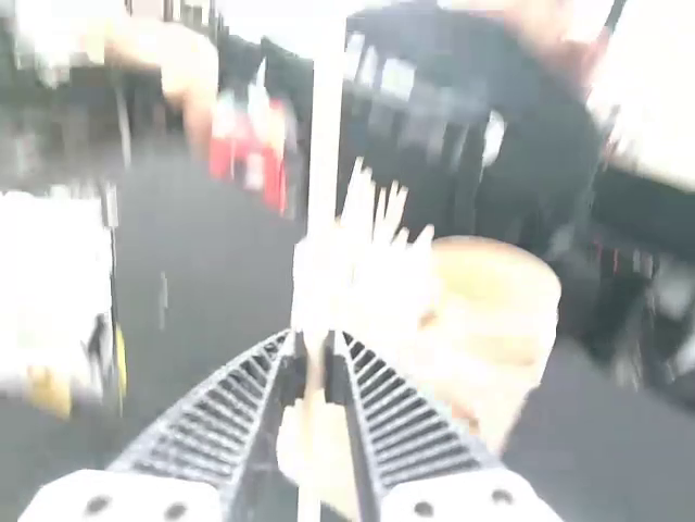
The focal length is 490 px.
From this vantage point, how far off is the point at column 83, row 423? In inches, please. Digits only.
13.7
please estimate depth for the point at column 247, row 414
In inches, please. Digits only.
3.7
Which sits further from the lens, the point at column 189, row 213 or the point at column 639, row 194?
point at column 639, row 194
